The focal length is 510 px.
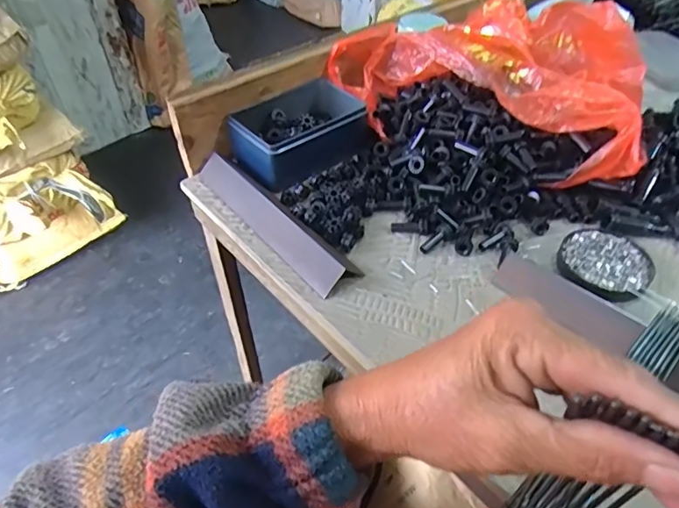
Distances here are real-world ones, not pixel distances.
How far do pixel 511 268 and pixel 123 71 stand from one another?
2127 millimetres

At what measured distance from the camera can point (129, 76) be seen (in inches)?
86.68

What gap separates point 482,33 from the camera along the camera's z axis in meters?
0.59

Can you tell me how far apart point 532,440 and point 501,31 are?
1.759ft

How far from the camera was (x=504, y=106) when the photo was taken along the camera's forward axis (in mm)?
571

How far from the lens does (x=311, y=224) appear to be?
1.758ft

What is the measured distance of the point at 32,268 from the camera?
1.69 m

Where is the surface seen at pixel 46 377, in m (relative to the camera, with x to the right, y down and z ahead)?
(-0.850, 0.358, 1.482)

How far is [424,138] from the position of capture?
588 millimetres

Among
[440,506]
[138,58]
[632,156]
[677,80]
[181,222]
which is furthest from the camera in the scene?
[138,58]

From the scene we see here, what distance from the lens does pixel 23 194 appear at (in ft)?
5.12

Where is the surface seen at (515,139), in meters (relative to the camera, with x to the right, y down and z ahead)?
(0.194, -0.126, 0.564)

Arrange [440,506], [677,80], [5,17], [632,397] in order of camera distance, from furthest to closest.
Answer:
[5,17]
[440,506]
[677,80]
[632,397]

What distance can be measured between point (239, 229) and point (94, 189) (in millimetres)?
1318

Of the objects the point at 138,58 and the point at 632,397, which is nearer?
the point at 632,397

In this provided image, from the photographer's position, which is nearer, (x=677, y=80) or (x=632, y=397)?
(x=632, y=397)

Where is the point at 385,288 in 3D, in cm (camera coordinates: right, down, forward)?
(4.4, 3.3, 48.7)

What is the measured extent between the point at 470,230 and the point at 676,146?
0.973 feet

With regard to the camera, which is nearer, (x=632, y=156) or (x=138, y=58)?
(x=632, y=156)

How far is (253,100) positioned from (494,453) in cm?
52.8

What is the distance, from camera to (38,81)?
211.3 cm

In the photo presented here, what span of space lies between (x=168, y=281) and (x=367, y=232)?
1.29 metres

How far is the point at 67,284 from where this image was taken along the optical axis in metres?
1.67
